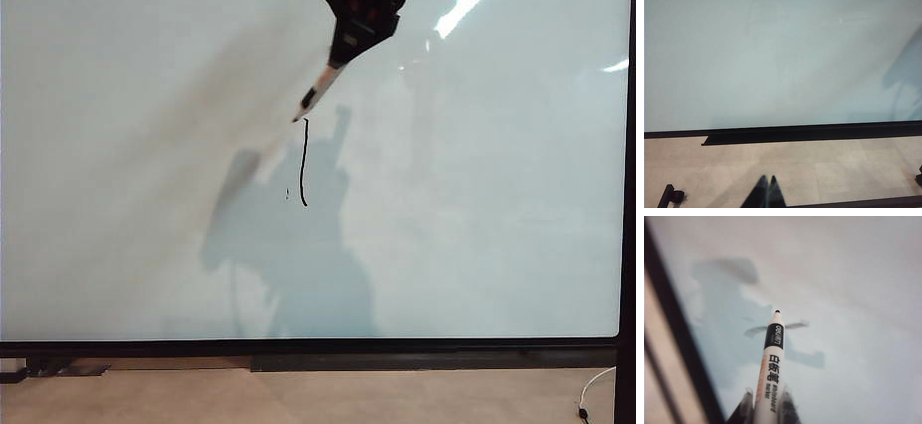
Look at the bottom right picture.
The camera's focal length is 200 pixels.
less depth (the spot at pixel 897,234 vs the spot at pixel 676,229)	The spot at pixel 676,229
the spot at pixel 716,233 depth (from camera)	32.4cm
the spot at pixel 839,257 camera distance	42.8cm
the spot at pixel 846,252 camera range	43.2cm
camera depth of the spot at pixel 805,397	41.5cm
